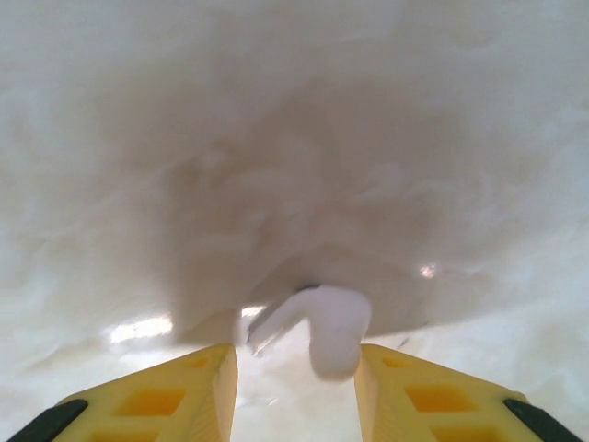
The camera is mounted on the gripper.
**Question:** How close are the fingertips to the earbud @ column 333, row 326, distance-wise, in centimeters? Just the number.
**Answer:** 1.3

